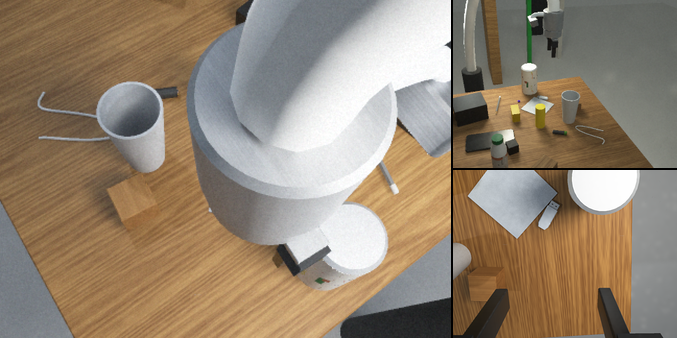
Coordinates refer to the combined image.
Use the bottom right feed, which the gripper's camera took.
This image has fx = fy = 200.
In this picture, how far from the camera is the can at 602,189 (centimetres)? Somewhere near 17.8 cm.
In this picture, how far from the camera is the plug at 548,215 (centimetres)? Somewhere near 29.8 cm.
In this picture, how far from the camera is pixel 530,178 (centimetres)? Somewhere near 28.8 cm.
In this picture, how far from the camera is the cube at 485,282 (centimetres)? Somewhere near 29.4 cm.
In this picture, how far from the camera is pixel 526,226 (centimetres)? Somewhere near 30.8 cm.
